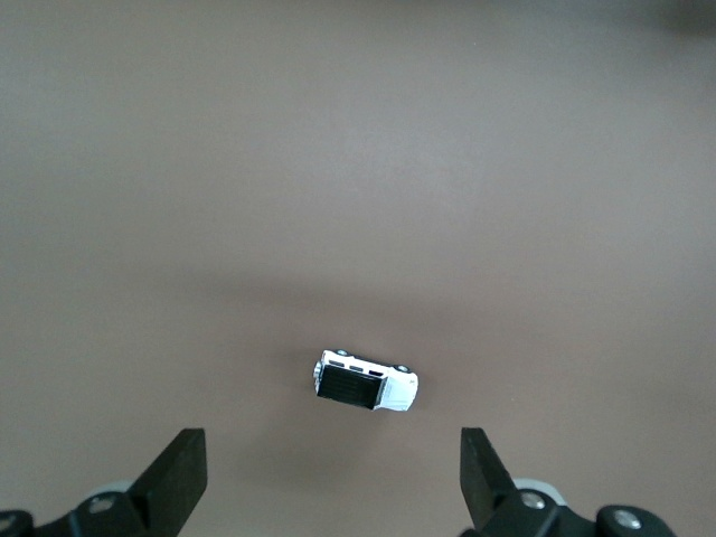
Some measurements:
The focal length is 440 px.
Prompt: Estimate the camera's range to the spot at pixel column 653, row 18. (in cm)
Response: 51.4 centimeters

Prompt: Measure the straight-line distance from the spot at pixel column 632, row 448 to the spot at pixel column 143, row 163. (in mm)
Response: 739 millimeters

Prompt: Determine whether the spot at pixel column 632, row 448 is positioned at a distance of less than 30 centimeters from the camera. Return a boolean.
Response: False

